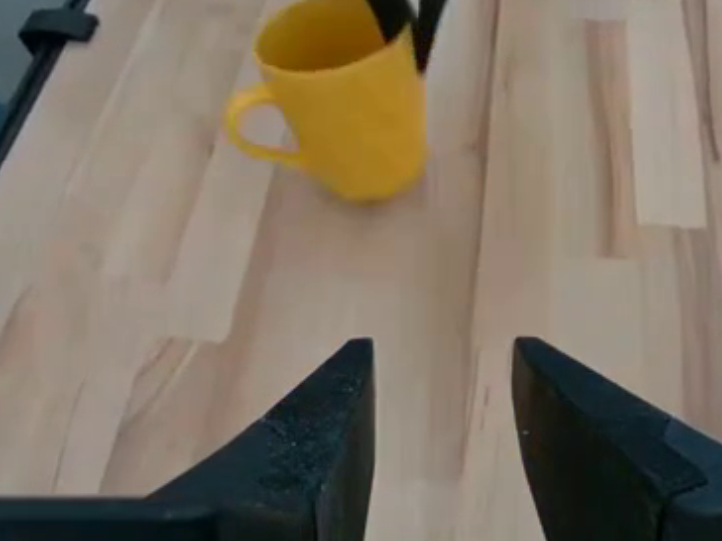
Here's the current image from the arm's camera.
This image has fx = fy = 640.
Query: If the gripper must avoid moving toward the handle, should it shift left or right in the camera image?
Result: Right
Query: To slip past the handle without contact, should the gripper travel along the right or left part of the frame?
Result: Right
